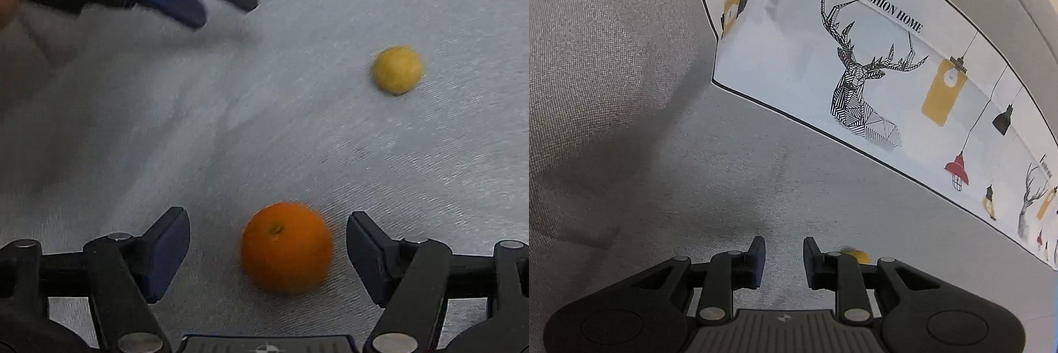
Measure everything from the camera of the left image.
the grey cloth at 503,106 depth from viewpoint = 21.1 cm
the orange at 286,254 depth from viewpoint = 16.1 cm
the small yellow fruit at 395,70 depth from viewpoint = 22.2 cm
the small yellow fruit at 395,70 width estimate = 3.0 cm
